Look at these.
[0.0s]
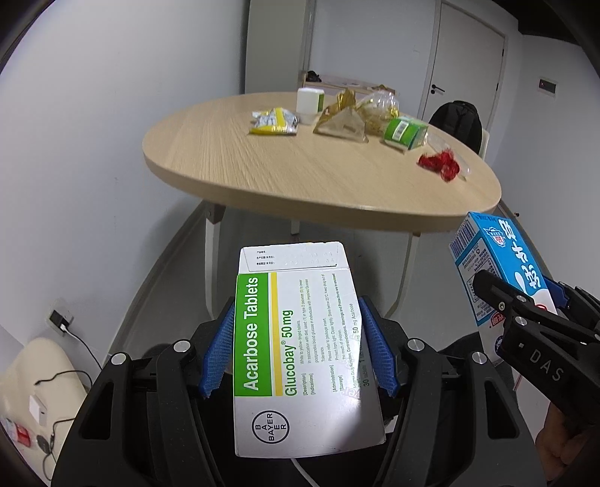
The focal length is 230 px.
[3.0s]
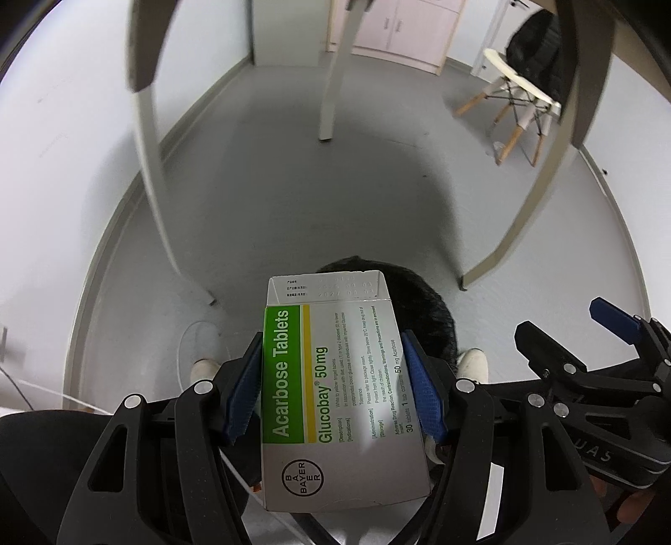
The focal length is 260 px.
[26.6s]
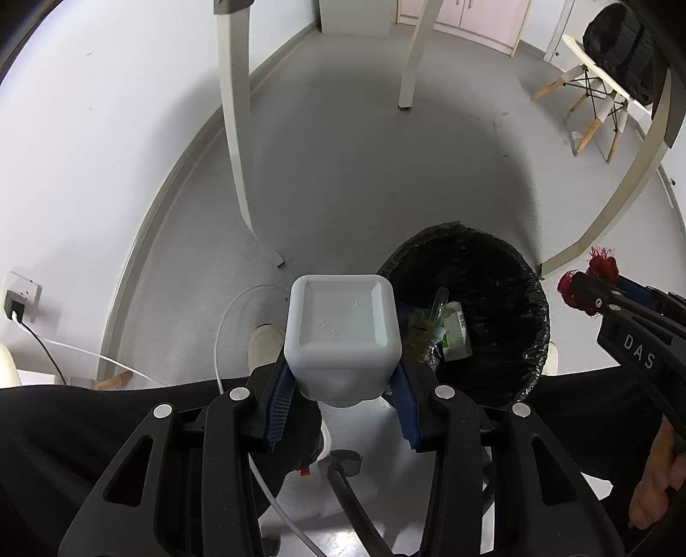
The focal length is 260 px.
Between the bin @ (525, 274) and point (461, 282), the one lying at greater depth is point (461, 282).
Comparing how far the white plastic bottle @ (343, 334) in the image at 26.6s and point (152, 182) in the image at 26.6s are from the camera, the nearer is the white plastic bottle @ (343, 334) in the image at 26.6s.
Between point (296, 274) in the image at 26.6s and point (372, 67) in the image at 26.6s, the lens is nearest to point (296, 274) in the image at 26.6s.
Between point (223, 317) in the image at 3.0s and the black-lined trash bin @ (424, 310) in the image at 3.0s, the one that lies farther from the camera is point (223, 317) in the image at 3.0s.
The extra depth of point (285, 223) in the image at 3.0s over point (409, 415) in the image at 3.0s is 60 cm.
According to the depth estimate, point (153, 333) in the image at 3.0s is 53 cm from the camera.
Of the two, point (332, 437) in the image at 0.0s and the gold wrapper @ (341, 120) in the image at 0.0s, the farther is the gold wrapper @ (341, 120) in the image at 0.0s.
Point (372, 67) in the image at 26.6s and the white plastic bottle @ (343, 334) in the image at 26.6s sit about 118 cm from each other.
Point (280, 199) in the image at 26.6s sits 64 cm from the camera.
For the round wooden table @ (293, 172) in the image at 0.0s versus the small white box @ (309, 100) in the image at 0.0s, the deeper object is the small white box.
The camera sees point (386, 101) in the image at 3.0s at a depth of 101 cm.
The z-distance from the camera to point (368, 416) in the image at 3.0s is 8 cm.
